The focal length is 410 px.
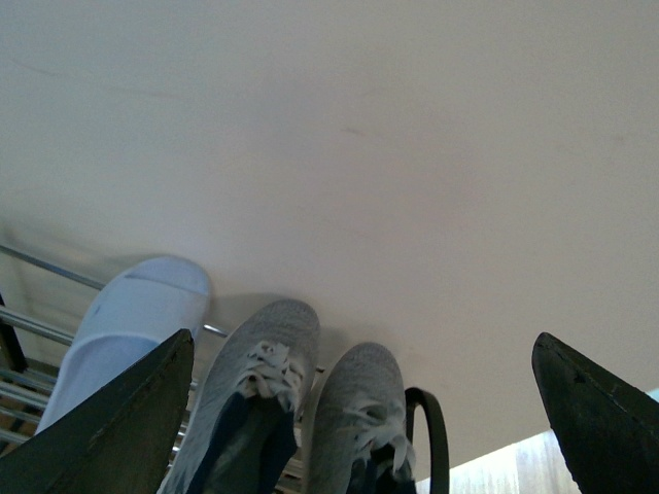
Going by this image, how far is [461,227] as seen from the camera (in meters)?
0.35

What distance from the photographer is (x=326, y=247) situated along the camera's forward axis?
38.6cm

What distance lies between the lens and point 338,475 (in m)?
0.30

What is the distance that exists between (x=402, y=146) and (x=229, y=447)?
0.803 feet

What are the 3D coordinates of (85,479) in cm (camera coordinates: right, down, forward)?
(-3.7, 3.4, 6.1)

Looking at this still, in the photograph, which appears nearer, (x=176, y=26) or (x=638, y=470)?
(x=638, y=470)

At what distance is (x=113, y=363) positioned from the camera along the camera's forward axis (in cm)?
35.4

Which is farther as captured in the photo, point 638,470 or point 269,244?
point 269,244

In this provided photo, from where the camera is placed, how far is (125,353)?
362 mm

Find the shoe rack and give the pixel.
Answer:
[432,424]

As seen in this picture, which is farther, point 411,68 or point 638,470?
point 411,68

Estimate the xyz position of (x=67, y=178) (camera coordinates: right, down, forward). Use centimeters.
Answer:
(-23.7, -6.6, 36.7)

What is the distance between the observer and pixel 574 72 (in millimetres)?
256

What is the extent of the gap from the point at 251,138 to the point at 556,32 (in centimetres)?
21.3

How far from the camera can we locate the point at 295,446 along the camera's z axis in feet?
0.91

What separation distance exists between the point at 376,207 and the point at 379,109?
86mm

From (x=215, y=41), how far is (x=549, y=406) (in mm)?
277

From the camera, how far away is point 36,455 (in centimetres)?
6.0
